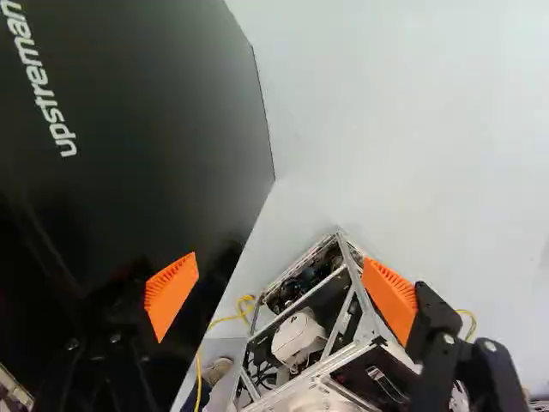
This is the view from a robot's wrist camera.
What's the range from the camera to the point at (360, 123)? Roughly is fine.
74 cm
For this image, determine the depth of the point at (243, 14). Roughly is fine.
65 cm
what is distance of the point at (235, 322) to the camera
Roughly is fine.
121 cm
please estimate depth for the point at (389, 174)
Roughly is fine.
80 cm
